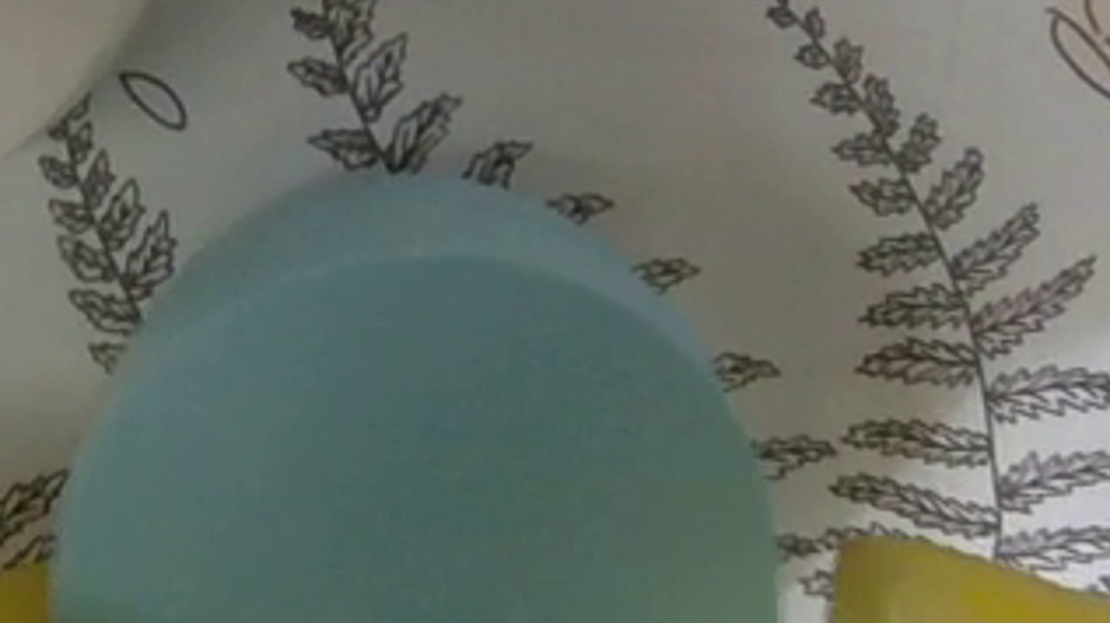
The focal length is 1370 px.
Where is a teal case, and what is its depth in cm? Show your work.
Position in the image: (414, 572)
Opposite edges: (57, 567), (772, 567)
Apparent size = 772 - 57 = 715 px
True size: about 3.7 cm
Depth = focal length * true size / apparent size = 1370 * 3.7 / 715 = 7.1 cm
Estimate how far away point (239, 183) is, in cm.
9.2
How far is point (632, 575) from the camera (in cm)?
7.0
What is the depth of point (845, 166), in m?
0.096
